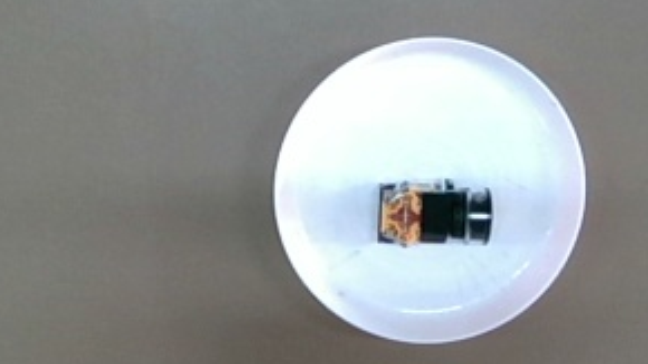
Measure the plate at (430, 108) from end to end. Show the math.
Actual span ≈ 18.8 cm
Edge pixels: (273, 190), (584, 190)
Apparent span = 584 - 273 = 311 px
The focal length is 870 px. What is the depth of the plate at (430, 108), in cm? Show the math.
Depth = focal length × actual span / apparent span = 870 × 18.8 / 311 = 52.6 cm
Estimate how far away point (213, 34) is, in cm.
52.1
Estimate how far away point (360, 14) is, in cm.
51.7
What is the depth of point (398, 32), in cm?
51.8
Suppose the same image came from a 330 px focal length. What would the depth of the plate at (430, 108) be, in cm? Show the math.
Depth = focal length × actual span / apparent span = 330 × 18.8 / 311 = 19.9 cm
